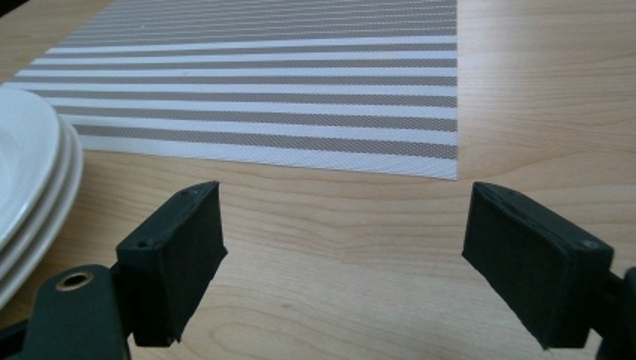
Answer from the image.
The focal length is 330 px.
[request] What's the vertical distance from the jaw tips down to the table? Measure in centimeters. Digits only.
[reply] 5.6
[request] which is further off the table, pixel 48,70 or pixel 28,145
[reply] pixel 28,145
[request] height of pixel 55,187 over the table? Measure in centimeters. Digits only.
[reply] 4.5
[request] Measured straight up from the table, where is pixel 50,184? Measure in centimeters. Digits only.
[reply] 4.6
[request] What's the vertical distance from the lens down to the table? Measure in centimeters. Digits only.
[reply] 14.9
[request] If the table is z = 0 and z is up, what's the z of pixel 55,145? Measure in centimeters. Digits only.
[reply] 5.1
